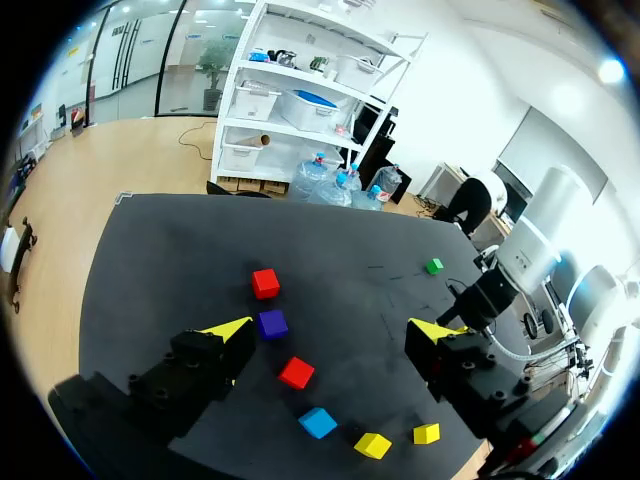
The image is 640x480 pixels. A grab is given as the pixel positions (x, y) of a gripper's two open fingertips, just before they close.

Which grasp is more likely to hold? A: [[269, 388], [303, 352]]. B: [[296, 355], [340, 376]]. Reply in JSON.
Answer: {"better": "A", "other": "finger_hits_object"}

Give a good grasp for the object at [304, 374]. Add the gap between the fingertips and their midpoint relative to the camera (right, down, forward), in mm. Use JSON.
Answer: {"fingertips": [[275, 362], [310, 384]], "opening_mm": 53, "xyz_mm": [-45, 162, 224]}

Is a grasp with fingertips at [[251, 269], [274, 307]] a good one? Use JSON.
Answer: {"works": true}

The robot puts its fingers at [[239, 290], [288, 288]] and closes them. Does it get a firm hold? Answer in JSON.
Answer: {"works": true}

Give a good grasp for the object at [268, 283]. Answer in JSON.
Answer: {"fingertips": [[258, 268], [271, 308]]}

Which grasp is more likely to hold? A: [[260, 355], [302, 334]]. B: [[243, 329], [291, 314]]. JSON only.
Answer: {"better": "B", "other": "slips"}

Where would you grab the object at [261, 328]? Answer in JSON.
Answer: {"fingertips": [[251, 331], [288, 323]]}

